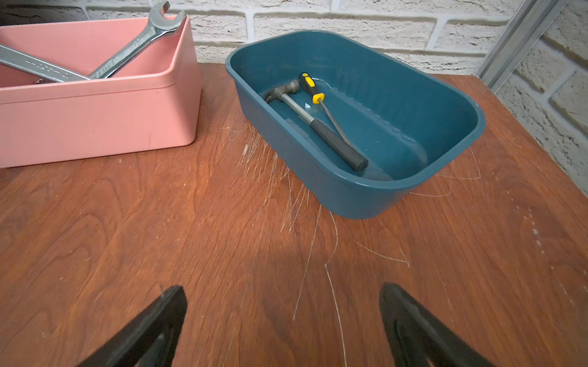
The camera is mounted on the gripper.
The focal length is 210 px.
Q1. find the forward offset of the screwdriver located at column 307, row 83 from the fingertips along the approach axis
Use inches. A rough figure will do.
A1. 10 inches

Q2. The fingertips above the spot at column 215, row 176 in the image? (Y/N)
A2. N

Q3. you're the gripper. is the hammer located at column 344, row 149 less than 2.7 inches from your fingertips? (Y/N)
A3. N

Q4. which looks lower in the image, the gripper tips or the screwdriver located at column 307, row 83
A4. The gripper tips

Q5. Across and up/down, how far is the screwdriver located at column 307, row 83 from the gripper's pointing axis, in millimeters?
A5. Right: 27 millimeters, up: 73 millimeters

